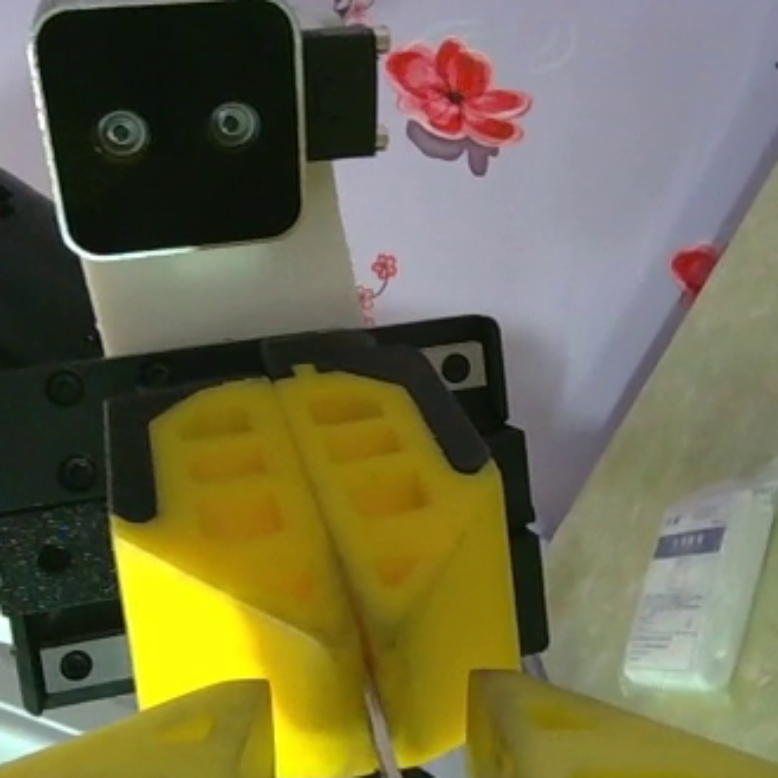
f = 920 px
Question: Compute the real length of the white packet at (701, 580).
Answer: 10 centimeters

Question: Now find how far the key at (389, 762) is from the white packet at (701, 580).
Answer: 40 centimeters

